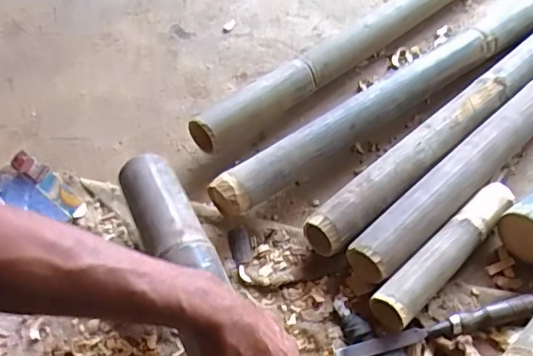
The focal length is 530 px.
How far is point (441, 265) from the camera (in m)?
0.627
